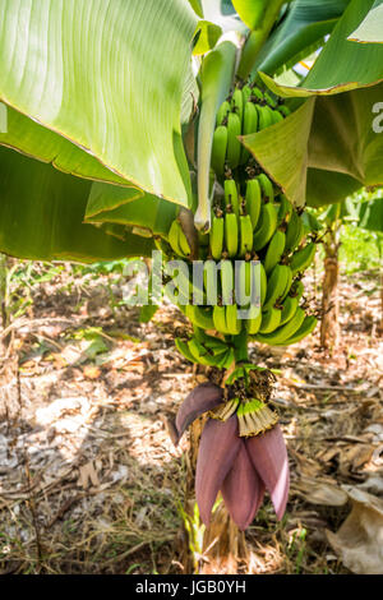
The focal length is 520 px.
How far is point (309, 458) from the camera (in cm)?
271.3
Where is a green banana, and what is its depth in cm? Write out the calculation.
Pixel: (249, 127)
Edge pixels: (243, 164), (252, 102)
Size in pixels = √((252 − 243)² + (164 − 102)²) = 63 px
Real size ≈ 16.1 cm
Distance = focal length × real size ÷ size in pixels = 520 × 16.1 ÷ 63 = 132.9 cm
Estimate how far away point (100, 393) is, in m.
3.381
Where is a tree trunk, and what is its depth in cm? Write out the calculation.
Pixel: (331, 292)
Edge pixels: (330, 349), (335, 224)
Size in pixels = √((335 − 330)² + (349 − 224)²) = 125 px
Real size ≈ 93.9 cm
Distance = focal length × real size ÷ size in pixels = 520 × 93.9 ÷ 125 = 390.6 cm
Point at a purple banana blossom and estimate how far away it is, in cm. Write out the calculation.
Pixel: (234, 461)
Edge pixels: (189, 393), (278, 518)
Size in pixels = √((278 − 189)² + (518 − 393)²) = 153 px
Real size ≈ 39.8 cm
Distance = focal length × real size ÷ size in pixels = 520 × 39.8 ÷ 153 = 135.3 cm
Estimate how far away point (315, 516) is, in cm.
239.9
